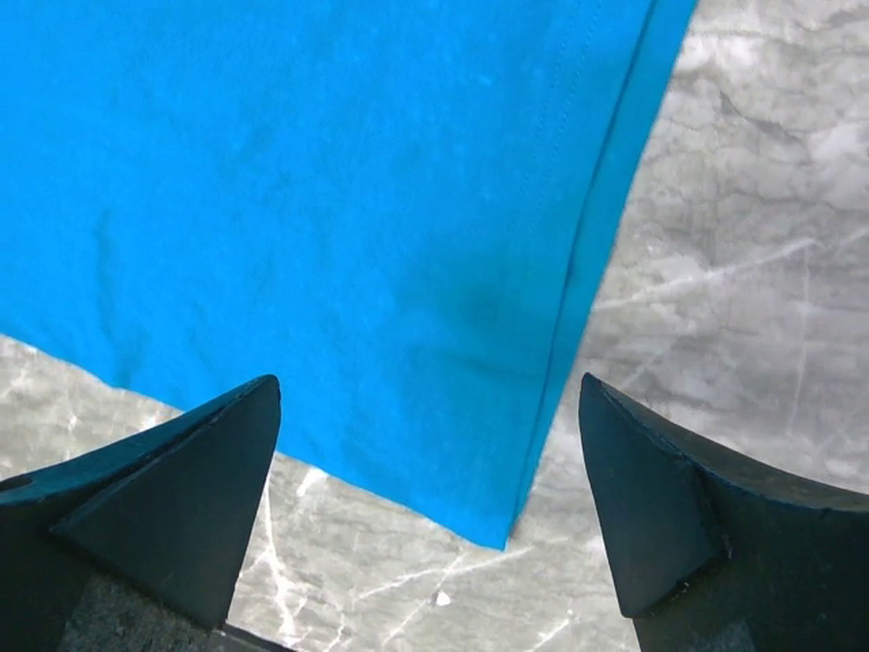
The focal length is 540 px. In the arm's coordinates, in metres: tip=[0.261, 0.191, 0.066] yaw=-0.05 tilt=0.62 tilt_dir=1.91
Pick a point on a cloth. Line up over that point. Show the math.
Cloth: pixel (355, 200)
Where the gripper would land: (471, 328)
Error right in the image ≈ -0.044 m
Error up in the image ≈ 0.047 m
Image right, in the arm's axes = (cos(yaw), sin(yaw)) = (cos(-0.05), sin(-0.05)) = (0.999, -0.050)
Image up, in the arm's axes = (-sin(yaw), cos(yaw)) = (0.050, 0.999)
Move = error right * image right + error up * image up = -0.044 * (0.999, -0.050) + 0.047 * (0.050, 0.999) = (-0.042, 0.049) m
New position = tip + move = (0.261, 0.191) + (-0.042, 0.049) = (0.219, 0.240) m
Length of the move = sqrt((-0.042)^2 + 0.049^2) = 0.065 m
Lined up before the move (within 0.02 m)? 0.065 >= 0.02, so no
